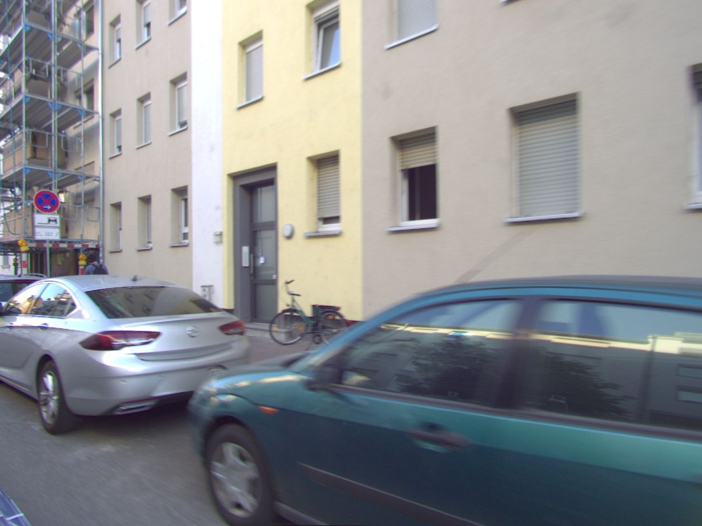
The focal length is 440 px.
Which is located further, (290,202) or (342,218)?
(290,202)

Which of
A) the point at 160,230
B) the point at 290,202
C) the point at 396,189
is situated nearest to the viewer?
the point at 396,189

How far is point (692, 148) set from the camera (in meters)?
4.56

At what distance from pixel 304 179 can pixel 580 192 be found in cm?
440

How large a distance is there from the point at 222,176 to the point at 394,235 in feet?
15.3

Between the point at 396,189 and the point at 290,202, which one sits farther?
the point at 290,202

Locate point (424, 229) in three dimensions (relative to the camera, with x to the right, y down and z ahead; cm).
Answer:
(105, -47, 642)

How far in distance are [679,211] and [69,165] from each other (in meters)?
17.7

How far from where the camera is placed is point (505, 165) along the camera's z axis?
571cm

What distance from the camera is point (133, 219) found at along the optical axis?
39.6 feet

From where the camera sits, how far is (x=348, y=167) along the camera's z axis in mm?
7266

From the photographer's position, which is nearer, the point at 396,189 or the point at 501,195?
the point at 501,195

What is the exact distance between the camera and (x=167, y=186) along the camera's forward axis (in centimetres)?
1089

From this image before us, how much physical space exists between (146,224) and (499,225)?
9.97m

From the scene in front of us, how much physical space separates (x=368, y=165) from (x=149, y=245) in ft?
25.8

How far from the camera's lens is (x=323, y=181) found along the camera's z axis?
26.1ft

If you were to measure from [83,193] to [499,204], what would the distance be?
1460cm

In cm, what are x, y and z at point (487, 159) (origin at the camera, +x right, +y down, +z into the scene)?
(178, -131, 584)

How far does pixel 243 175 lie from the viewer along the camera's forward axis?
9.22 metres

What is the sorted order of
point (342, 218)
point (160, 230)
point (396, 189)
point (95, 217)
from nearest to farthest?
point (396, 189), point (342, 218), point (160, 230), point (95, 217)

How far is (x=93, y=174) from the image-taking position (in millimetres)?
14227

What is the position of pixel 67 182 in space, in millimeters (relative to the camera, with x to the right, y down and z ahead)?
(-9391, -2602, 13978)

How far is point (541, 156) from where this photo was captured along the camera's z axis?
5.69m
